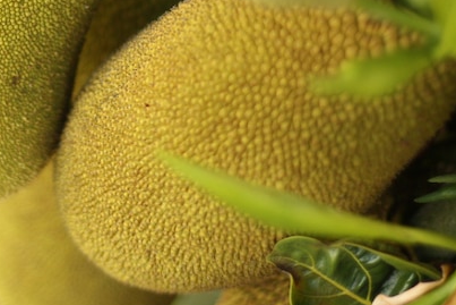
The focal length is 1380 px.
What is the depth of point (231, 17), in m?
0.701
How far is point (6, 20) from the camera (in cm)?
76.2
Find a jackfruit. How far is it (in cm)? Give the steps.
Pixel: (239, 123)
Opposite edges: (69, 231), (398, 27)
Span in pixels = sqrt((398 - 69)^2 + (231 - 27)^2) = 387 px
Real span ≈ 19.8 cm
Depth = focal length * real span / span in pixels = 1380 * 19.8 / 387 = 70.6 cm
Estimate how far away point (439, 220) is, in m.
0.761
